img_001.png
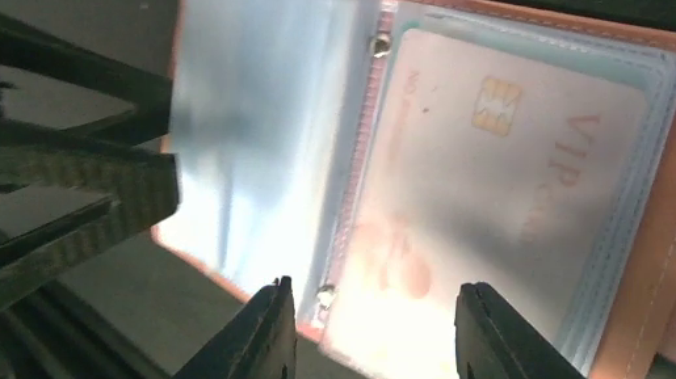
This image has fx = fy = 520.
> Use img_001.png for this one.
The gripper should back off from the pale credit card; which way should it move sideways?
left
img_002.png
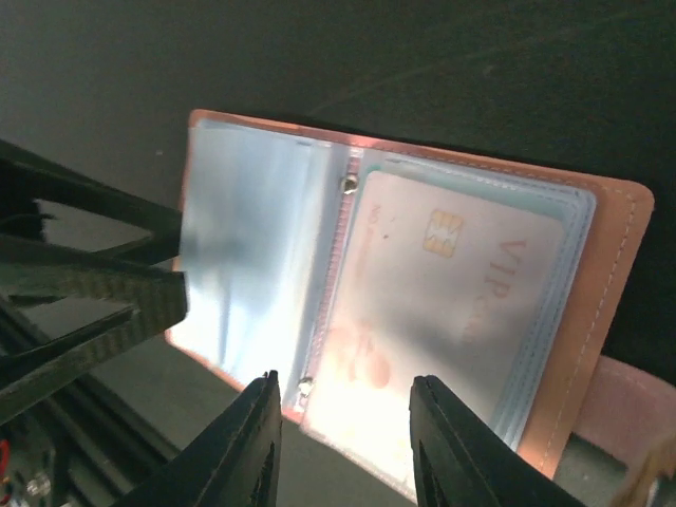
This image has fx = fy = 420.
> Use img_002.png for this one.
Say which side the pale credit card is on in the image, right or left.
right
